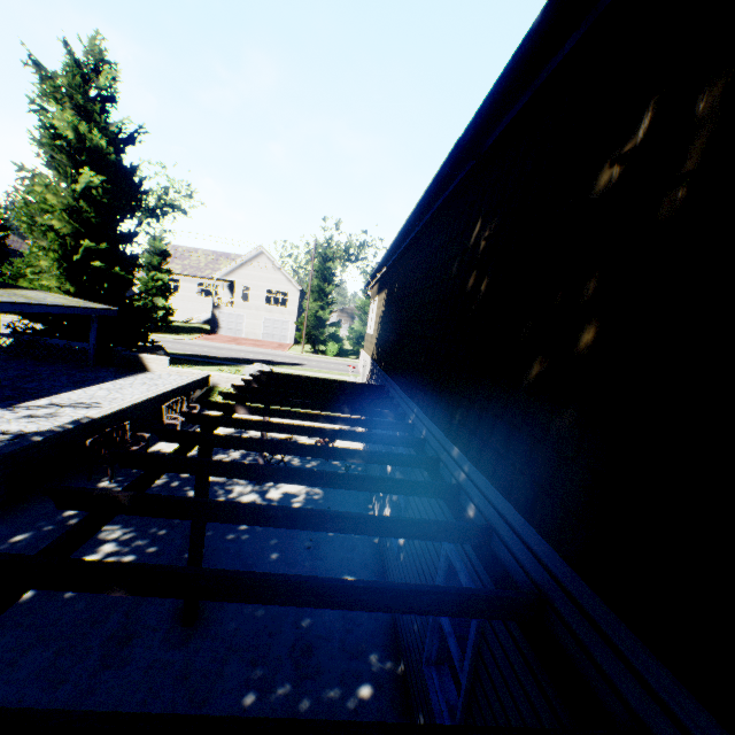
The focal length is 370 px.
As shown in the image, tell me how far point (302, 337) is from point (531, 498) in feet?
129

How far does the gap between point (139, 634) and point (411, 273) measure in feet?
25.9

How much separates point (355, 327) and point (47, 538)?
117 ft

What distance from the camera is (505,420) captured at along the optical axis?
3072 mm

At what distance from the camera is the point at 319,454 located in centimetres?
450

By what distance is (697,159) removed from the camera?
1630mm

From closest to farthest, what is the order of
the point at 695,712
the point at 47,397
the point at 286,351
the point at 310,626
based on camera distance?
the point at 695,712, the point at 310,626, the point at 47,397, the point at 286,351

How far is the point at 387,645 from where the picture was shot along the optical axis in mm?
5559

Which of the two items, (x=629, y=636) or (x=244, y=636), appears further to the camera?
(x=244, y=636)

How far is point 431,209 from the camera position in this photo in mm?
6086

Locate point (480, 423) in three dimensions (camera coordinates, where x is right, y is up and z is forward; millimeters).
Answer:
(1099, -541, 3570)

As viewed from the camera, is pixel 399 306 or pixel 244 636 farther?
pixel 399 306

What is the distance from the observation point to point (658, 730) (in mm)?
1481

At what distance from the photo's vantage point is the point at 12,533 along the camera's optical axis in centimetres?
690

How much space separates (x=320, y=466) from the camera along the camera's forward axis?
1209 cm

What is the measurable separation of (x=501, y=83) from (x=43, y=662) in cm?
811

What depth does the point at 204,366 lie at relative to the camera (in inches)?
894

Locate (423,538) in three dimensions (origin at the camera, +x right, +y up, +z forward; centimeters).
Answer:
(46, -140, 301)

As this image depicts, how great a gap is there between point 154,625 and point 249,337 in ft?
139

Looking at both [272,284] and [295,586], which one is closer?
[295,586]

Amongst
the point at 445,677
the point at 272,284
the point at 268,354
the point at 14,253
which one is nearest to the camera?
the point at 445,677

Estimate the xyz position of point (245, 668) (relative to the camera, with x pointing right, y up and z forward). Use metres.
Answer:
(-1.63, -4.02, 4.90)

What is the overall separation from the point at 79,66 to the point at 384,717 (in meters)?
24.8
